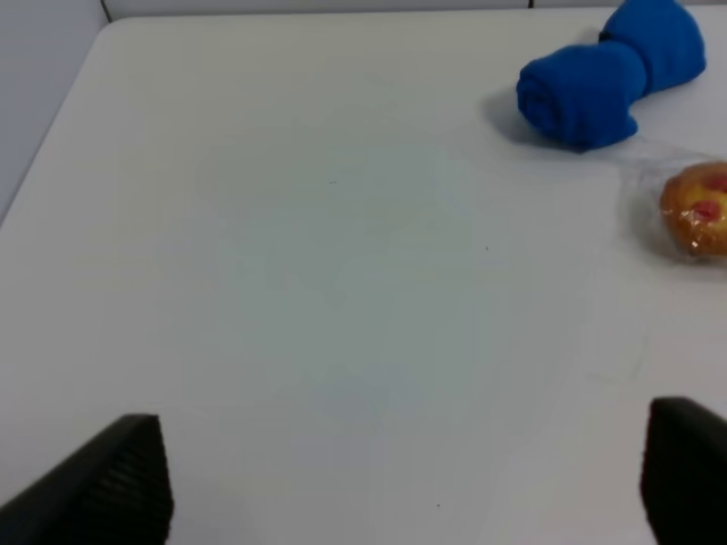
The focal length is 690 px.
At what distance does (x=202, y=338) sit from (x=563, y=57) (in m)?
0.310

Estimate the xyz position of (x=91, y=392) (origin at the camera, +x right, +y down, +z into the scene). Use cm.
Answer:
(-16.1, 6.7, 40.1)

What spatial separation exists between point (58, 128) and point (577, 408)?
1.445 ft

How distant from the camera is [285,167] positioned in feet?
1.703

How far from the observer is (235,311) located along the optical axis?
17.17 inches

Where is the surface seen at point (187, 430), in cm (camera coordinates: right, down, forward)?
(-10.1, 8.6, 38.5)

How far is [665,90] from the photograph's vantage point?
55.8 centimetres

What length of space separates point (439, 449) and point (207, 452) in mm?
126

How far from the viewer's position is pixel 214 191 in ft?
1.655

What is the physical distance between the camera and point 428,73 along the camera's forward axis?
58.7cm

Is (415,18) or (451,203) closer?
(451,203)

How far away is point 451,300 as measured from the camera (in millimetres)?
439

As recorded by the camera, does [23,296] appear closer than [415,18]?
Yes

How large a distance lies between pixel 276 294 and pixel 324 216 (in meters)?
0.075

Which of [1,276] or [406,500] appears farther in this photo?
[1,276]

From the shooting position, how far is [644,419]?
38.5 centimetres

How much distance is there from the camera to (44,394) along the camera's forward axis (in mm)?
401

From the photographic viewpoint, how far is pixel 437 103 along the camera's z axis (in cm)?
56.2

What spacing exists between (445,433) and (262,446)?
0.101 meters

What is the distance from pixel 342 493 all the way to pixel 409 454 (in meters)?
0.042

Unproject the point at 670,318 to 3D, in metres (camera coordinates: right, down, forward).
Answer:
(0.186, 0.026, 0.428)

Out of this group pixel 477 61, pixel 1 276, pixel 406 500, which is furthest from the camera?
pixel 477 61

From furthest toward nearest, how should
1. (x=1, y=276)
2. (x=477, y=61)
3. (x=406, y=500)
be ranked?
1. (x=477, y=61)
2. (x=1, y=276)
3. (x=406, y=500)
